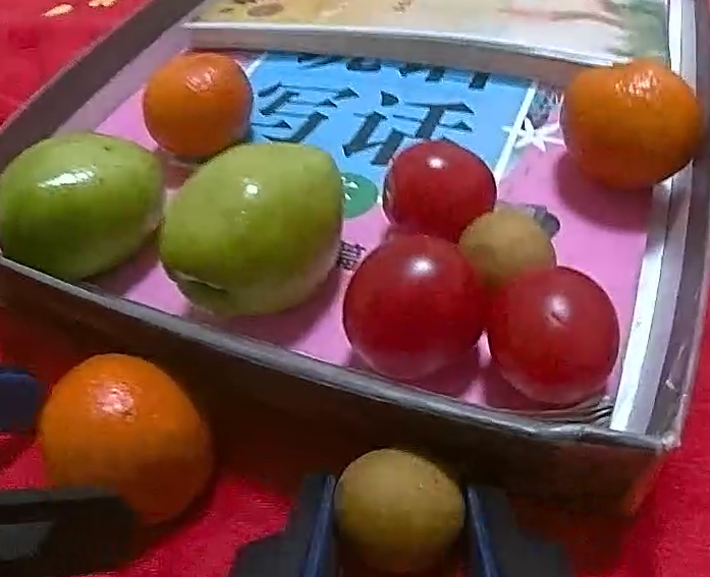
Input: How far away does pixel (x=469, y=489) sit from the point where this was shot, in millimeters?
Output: Around 110mm.
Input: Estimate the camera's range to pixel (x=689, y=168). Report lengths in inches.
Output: Around 6.3in.
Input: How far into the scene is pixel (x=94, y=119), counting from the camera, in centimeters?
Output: Around 23.6cm.
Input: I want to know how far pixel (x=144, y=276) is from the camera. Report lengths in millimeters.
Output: Around 179mm.
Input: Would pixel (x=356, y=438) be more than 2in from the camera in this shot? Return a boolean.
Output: True
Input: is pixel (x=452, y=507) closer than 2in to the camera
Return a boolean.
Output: False
